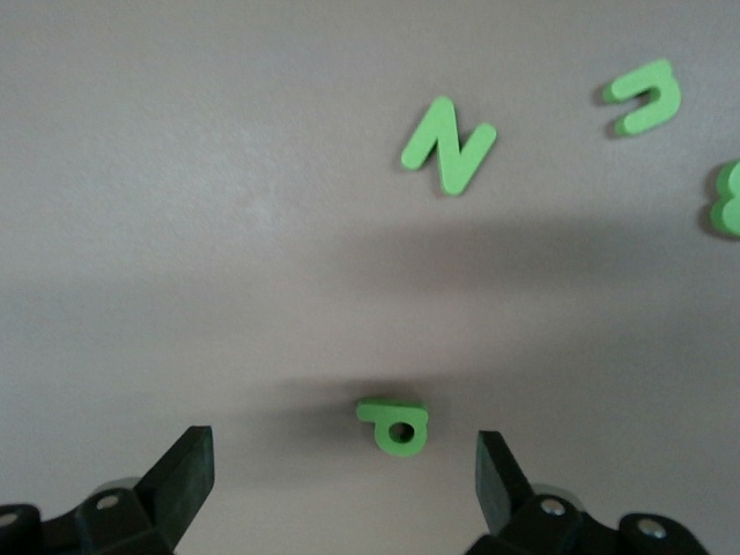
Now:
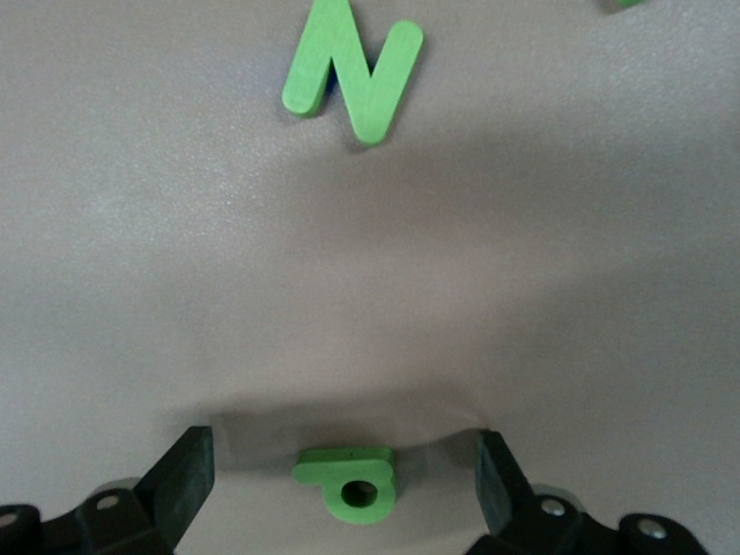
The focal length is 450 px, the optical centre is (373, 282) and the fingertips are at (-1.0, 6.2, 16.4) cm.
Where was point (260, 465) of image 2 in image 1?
[331, 405]
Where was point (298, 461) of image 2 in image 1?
[361, 403]
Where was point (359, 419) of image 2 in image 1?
[408, 381]
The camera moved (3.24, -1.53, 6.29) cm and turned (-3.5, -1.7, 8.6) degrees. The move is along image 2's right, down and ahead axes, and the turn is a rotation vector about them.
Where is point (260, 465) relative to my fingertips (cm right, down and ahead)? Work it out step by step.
Same point in image 1: (331, 405)
Lens distortion: small
Without the rotation = (331, 405) rotated by (3.5, 1.7, -8.6) degrees = (361, 380)
Parallax in x = 361 − 260 = 101 px
Pixels from centre = 361 − 373 = -12 px
Depth = (focal length × move right − pixels from centre × move ahead) / parallax = (450 × 3.24 − (-12) × 6.29) / 101 = (1458 − (-75.48)) / 101 = 1533.48 / 101 = 15.2 cm
Right of the camera = (x − centre x) × depth / focal length = (260 − 373) × 15.2 / 450 = -3.8 cm
Down from the camera = (y − centre y) × depth / focal length = (465 − 282) × 15.2 / 450 = 6.2 cm
From the fingertips = (right, down, depth) − fingertips = (-3.8, 6.2, 15.2) − (-1.0, 6.2, 16.4) = (-2.8, 0.0, -1.2) cm
If I closed now, would that point be between the fingertips? maybe
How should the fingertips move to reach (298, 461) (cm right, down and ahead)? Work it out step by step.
Same point in image 1: (361, 403)
Lens distortion: small
Without the rotation = (361, 403) rotated by (3.5, 1.7, -8.6) degrees = (390, 374)
Parallax in x = 390 − 298 = 92 px
Pixels from centre = 390 − 373 = 17 px
Depth = (focal length × move right − pixels from centre × move ahead) / parallax = (450 × 3.24 − 17 × 6.29) / 92 = (1458 − 106.93) / 92 = 1351.07 / 92 = 14.7 cm
Right of the camera = (x − centre x) × depth / focal length = (298 − 373) × 14.7 / 450 = -2.5 cm
Down from the camera = (y − centre y) × depth / focal length = (461 − 282) × 14.7 / 450 = 5.8 cm
From the fingertips = (right, down, depth) − fingertips = (-2.5, 5.8, 14.7) − (-1.0, 6.2, 16.4) = (-1.5, -0.4, -1.7) cm
If I closed now, would that point be between the fingertips? yes
